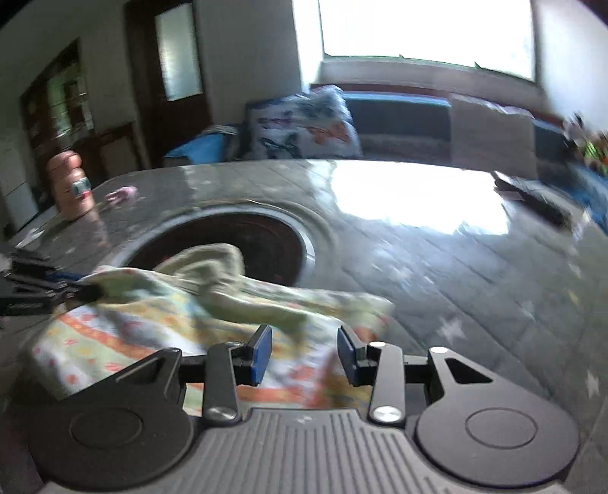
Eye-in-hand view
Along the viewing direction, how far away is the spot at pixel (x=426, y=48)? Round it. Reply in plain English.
Around 6 feet.
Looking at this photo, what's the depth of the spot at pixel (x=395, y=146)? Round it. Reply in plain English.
Maybe 5 feet.
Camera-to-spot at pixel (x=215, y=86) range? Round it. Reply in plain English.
It's roughly 6 feet from the lens.
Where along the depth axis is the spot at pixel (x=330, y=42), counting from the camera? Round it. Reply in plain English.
Maybe 7 feet.
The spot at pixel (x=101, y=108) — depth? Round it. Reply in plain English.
7 feet or so.
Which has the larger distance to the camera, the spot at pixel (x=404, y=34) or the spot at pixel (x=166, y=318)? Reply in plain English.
It would be the spot at pixel (x=404, y=34).
